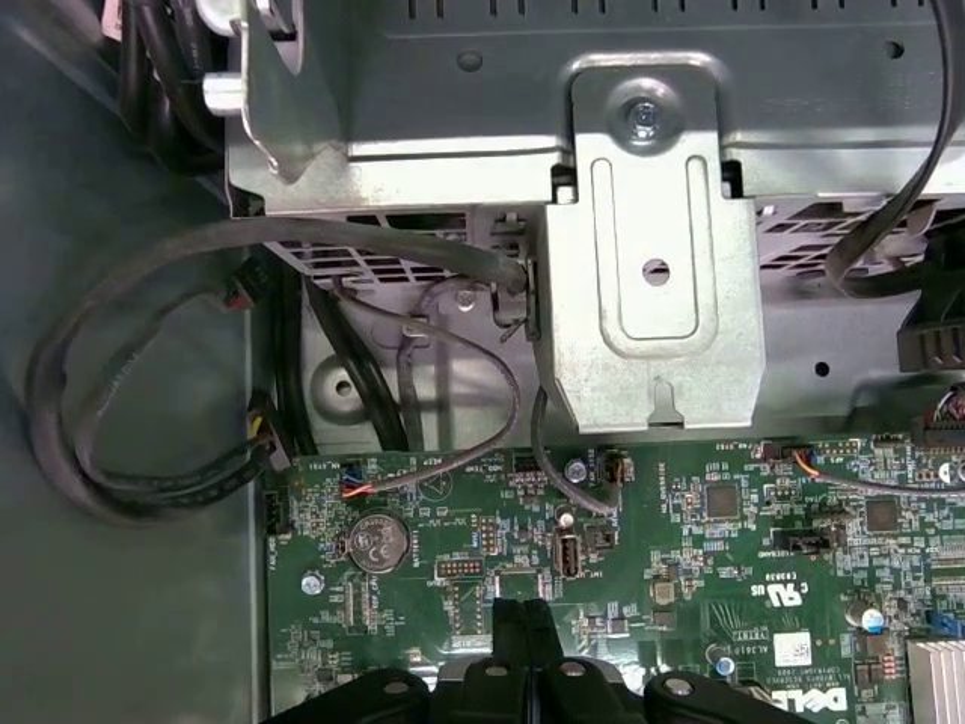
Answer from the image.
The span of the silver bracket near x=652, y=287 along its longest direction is 83 mm.
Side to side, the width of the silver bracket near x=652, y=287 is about 48 mm.
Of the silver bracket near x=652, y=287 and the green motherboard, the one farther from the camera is the green motherboard.
